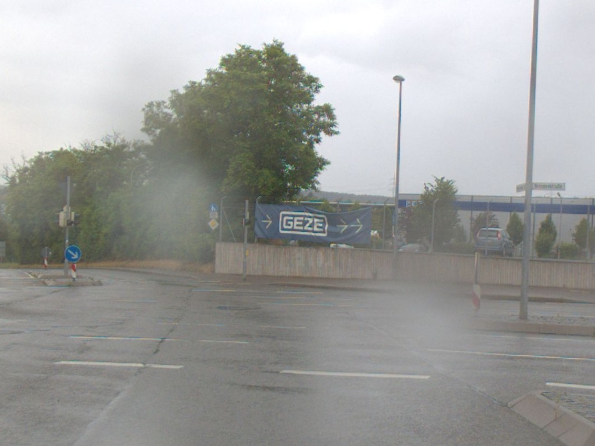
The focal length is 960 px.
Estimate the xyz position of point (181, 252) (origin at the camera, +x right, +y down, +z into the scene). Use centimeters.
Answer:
(-723, 177, 6003)

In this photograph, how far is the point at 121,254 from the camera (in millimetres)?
76428

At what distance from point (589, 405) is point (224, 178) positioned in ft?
145

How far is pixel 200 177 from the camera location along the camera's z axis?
52.3 meters

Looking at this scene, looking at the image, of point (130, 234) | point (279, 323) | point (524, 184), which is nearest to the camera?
point (279, 323)

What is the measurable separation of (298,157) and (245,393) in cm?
4055

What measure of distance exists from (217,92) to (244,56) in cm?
239

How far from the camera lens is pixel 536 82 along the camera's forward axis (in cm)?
1983

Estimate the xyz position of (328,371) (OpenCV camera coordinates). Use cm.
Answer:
(37, 172, 1164)

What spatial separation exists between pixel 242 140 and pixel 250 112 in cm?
271

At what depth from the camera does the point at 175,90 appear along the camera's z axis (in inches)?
2270

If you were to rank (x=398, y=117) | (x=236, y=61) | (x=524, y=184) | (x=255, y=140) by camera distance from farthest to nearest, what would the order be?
(x=255, y=140) > (x=236, y=61) > (x=398, y=117) > (x=524, y=184)

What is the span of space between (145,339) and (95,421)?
746 centimetres

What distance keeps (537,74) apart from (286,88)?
28.7m

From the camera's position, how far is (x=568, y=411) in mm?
8065

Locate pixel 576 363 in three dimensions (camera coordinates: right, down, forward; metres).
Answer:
(3.77, 1.82, 12.96)

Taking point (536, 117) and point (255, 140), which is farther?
point (255, 140)

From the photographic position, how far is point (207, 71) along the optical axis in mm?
53620

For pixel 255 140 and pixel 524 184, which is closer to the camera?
pixel 524 184

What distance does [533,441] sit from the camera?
754cm

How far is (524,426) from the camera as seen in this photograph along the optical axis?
803 cm

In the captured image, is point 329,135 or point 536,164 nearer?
point 536,164

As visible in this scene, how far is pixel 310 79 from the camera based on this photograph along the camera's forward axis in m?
50.3
